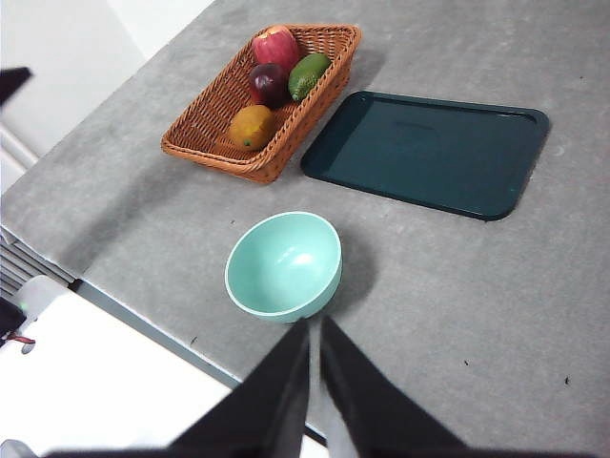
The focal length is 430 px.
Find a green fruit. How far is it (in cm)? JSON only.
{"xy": [307, 75], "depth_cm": 59.0}
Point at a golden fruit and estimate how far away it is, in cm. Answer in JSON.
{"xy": [250, 127], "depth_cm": 56.0}
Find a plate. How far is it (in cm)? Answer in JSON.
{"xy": [429, 154], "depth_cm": 51.0}
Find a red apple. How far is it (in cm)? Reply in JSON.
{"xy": [277, 46], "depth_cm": 63.5}
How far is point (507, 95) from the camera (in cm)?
53.3
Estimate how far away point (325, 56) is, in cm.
60.7
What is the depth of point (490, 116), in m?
0.52
